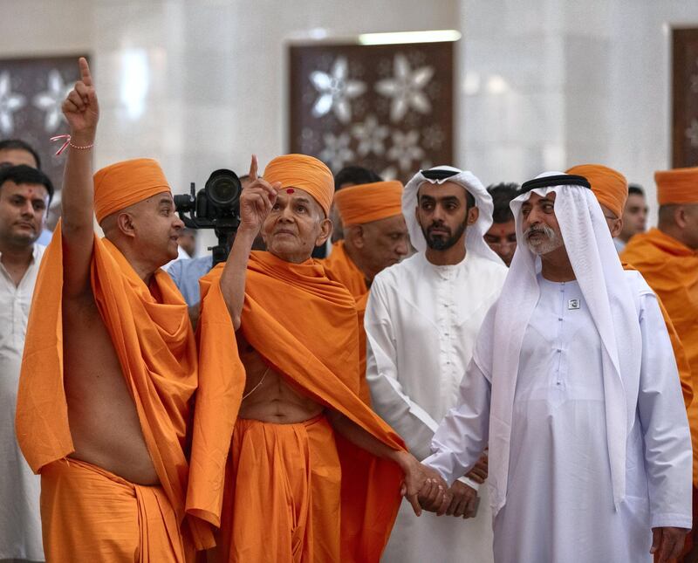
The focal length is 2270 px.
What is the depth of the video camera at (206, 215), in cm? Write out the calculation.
Opposite edges: (214, 170), (214, 265)
True size ≈ 34.5 cm
Apparent size = 265 - 170 = 95 px
Distance from the camera = focal length * true size / apparent size = 2270 * 34.5 / 95 = 824.4 cm
